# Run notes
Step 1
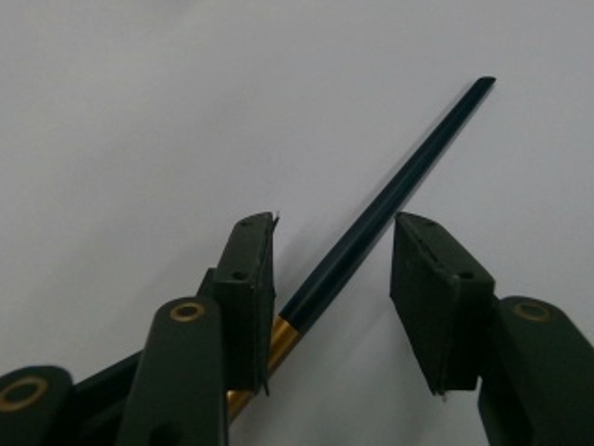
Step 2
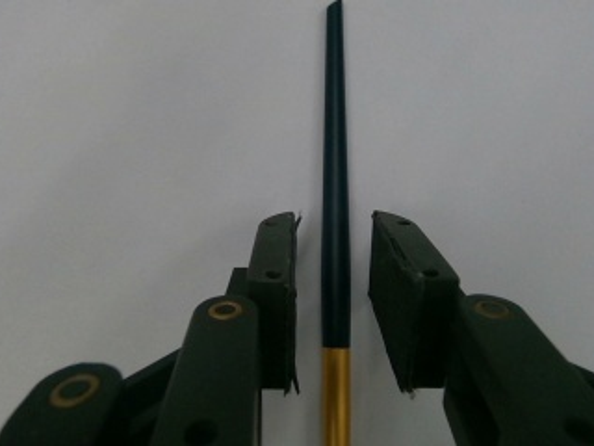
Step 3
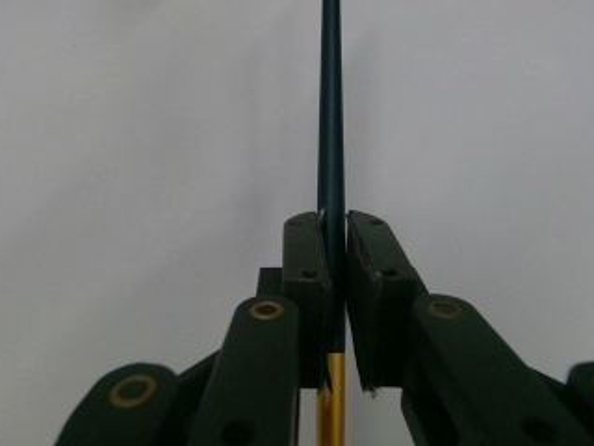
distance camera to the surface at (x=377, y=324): 7.6 centimeters
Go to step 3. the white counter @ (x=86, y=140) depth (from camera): 14.9 centimeters
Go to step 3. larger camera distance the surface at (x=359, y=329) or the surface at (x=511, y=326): the surface at (x=511, y=326)
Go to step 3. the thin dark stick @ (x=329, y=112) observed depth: 9.3 centimeters
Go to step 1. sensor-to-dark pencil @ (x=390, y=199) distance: 12.7 centimeters
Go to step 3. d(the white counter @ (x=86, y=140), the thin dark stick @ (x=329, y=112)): 10.3 centimeters
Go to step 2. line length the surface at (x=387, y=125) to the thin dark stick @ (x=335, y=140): 1.8 centimeters
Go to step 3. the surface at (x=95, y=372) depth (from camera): 12.9 centimeters
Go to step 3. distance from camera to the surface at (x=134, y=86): 15.4 centimeters
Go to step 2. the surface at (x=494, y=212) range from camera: 12.0 centimeters
